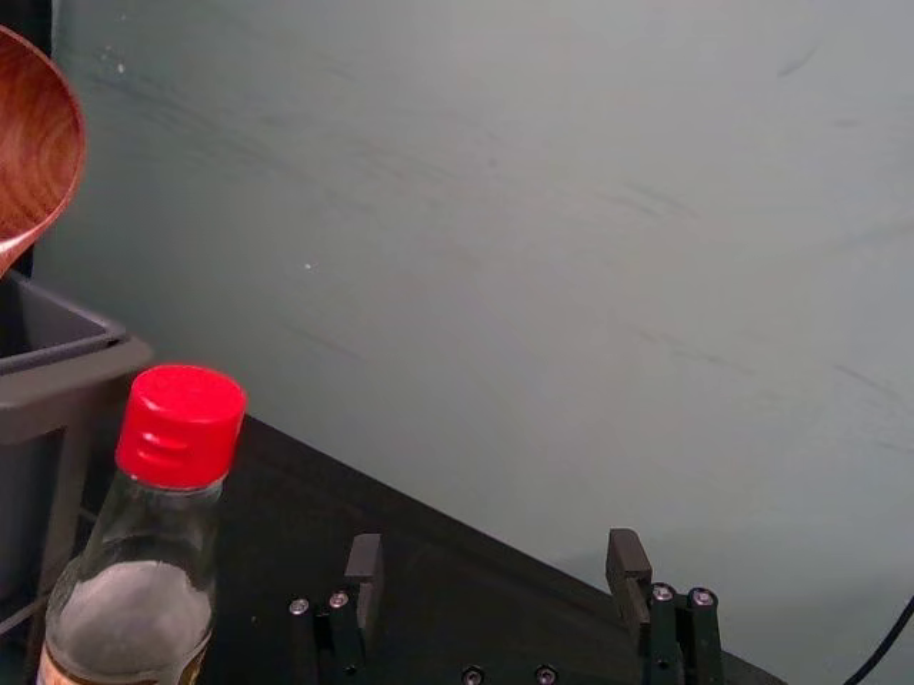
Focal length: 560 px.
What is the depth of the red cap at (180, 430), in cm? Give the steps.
Real size ≈ 3.4 cm
Edges: (167, 487), (195, 366)
Size in pixels = √((195 - 167)² + (487 - 366)²) = 124 px
Distance = focal length × real size / size in pixels = 560 × 3.4 / 124 = 15.4 cm
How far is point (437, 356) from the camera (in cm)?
72.1
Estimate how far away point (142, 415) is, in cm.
14.3
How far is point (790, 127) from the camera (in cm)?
57.0
